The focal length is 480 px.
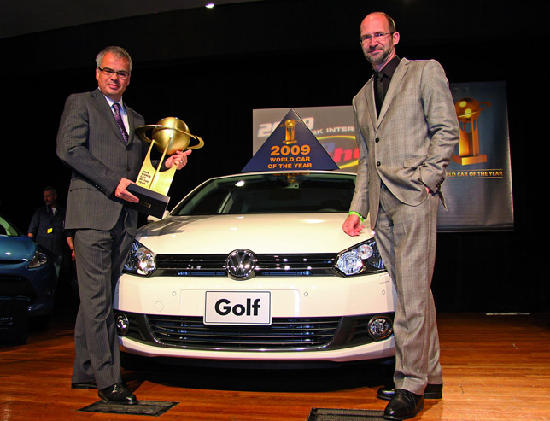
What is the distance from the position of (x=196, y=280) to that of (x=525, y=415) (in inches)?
49.7

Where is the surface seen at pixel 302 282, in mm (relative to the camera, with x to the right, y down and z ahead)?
(101, 260, 1725)

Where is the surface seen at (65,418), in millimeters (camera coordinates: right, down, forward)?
(-721, 717, 1638)

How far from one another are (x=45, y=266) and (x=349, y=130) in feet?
11.0

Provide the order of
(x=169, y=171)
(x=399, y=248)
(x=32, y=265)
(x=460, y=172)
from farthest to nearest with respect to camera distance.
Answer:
1. (x=460, y=172)
2. (x=32, y=265)
3. (x=169, y=171)
4. (x=399, y=248)

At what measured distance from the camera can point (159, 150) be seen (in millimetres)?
2074

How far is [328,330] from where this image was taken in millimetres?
1724

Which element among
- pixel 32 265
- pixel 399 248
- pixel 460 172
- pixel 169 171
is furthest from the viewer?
pixel 460 172

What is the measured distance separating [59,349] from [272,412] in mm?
1979

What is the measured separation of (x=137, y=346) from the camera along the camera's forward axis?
1.85 meters

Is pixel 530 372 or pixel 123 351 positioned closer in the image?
pixel 123 351

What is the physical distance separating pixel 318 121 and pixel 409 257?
389cm

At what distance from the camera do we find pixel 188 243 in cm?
191

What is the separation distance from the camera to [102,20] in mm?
5672

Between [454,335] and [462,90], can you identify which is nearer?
[454,335]

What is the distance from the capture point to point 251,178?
109 inches

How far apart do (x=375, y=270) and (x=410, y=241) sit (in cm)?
20

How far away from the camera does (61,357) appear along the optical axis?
9.25 ft

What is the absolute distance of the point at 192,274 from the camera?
1833 millimetres

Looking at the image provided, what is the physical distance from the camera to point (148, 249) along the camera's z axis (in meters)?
1.95

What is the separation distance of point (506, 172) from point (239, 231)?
4.24 metres

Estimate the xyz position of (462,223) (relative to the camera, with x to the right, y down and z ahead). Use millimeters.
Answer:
(2049, 140, 5203)

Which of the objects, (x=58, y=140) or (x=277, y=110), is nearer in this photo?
(x=58, y=140)
